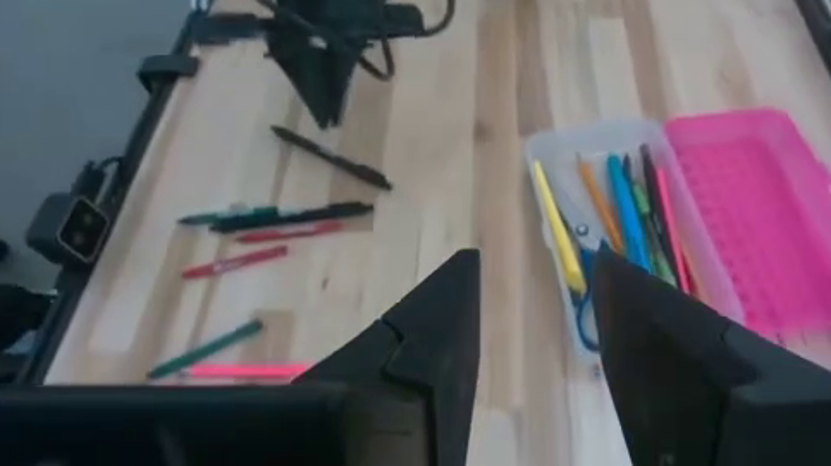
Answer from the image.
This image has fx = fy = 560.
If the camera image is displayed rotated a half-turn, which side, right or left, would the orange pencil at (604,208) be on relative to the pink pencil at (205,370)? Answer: left
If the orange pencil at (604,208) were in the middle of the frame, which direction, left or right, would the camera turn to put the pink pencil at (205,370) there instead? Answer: left
